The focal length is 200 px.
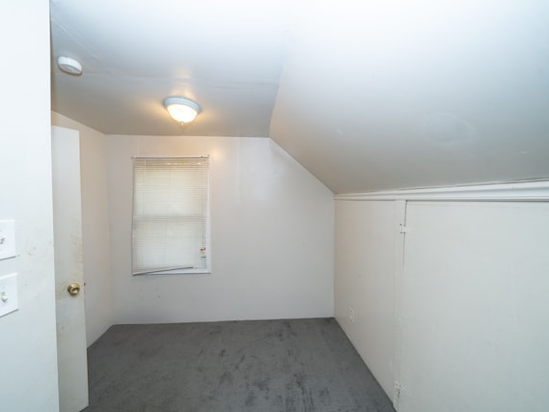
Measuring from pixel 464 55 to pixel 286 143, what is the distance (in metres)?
1.61

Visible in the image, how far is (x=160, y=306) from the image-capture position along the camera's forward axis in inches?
88.3

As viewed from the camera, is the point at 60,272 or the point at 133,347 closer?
the point at 60,272

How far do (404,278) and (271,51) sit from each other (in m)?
1.54

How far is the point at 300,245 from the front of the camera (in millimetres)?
2448

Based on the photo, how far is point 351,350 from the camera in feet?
6.45

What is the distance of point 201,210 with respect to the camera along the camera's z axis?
2.29 m

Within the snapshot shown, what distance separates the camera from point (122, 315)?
7.17 feet

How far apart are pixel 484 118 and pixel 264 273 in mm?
2185

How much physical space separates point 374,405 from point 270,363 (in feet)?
2.63

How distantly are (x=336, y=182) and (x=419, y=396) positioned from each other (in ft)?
5.36

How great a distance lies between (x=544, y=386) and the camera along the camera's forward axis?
0.73m

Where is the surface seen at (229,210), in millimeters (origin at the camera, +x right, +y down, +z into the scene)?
(-556, 59, 2342)

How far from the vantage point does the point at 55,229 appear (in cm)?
111

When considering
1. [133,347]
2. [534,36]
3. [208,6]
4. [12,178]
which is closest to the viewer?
[534,36]

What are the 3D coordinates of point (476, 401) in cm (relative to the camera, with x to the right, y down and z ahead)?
(86, 84, 93)

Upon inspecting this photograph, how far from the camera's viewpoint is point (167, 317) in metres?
2.26

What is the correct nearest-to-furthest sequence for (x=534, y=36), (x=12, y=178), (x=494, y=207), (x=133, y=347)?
(x=534, y=36) < (x=12, y=178) < (x=494, y=207) < (x=133, y=347)

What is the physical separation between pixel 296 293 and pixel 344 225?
39.7 inches

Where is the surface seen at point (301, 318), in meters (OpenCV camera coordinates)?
(0.30, 1.36, 2.44)

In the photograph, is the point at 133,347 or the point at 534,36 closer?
the point at 534,36

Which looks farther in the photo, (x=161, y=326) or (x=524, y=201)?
(x=161, y=326)

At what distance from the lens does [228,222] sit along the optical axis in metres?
2.35
